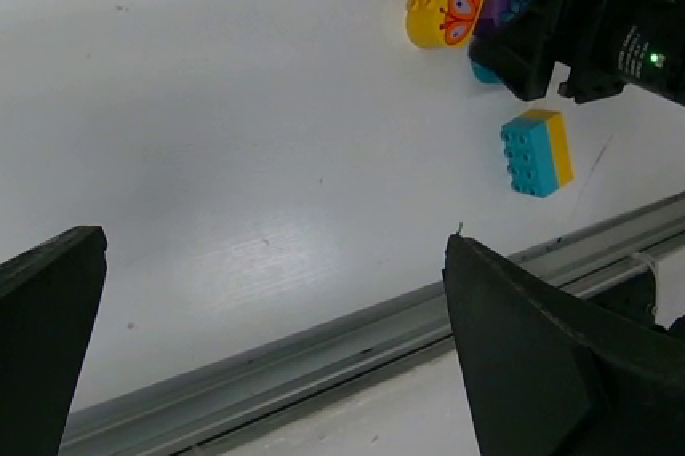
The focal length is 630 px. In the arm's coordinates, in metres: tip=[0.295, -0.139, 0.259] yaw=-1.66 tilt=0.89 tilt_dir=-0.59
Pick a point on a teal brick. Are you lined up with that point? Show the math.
Teal brick: pixel (525, 136)
Where the gripper would land if lowered straight down: (71, 152)
Error right in the picture ≈ 0.350 m
Error up in the picture ≈ -0.001 m
Picture right, in the arm's axes = (cos(yaw), sin(yaw)) = (cos(-1.66), sin(-1.66)) = (-0.089, -0.996)
Picture up, in the arm's axes = (-sin(yaw), cos(yaw)) = (0.996, -0.089)
Move = error right × picture right + error up × picture up = 0.350 × (-0.089, -0.996) + (-0.001) × (0.996, -0.089) = (-0.032, -0.349) m
New position = tip + move = (0.295, -0.139) + (-0.032, -0.349) = (0.263, -0.488) m
Distance to move = √((-0.032)² + (-0.349)²) = 0.350 m
Lined up (within 0.02 m)? 0.350 ≥ 0.02, so no
